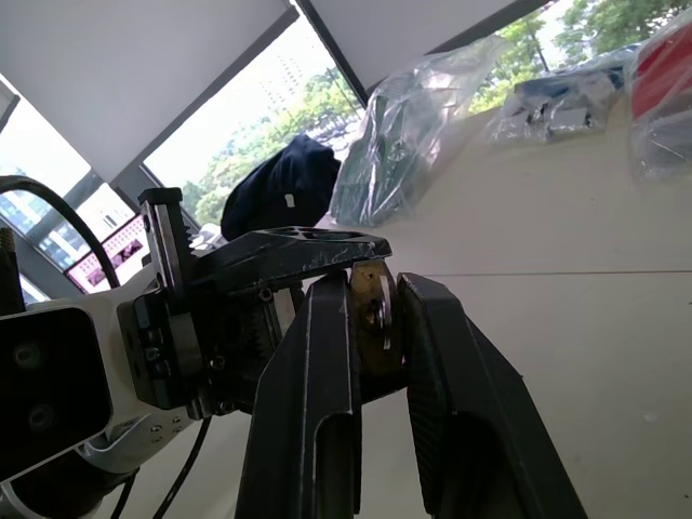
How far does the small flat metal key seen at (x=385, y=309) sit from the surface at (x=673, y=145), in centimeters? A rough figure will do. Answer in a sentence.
The 3D distance between the surface at (x=673, y=145) and the small flat metal key seen at (x=385, y=309) comes to 31 centimeters.

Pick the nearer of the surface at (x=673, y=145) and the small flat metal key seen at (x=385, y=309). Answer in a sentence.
When the surface at (x=673, y=145) and the small flat metal key seen at (x=385, y=309) are compared by distance to the camera, the closer is the small flat metal key seen at (x=385, y=309).

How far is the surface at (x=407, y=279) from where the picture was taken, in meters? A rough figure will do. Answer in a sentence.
From the viewpoint of this photo, the surface at (x=407, y=279) is 0.09 meters away.

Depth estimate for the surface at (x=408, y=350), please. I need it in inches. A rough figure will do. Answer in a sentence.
The camera is separated from the surface at (x=408, y=350) by 3 inches.

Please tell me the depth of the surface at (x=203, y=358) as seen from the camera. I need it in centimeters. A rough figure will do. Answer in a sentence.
From the lens, the surface at (x=203, y=358) is about 14 centimeters away.

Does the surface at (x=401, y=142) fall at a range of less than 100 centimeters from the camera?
yes

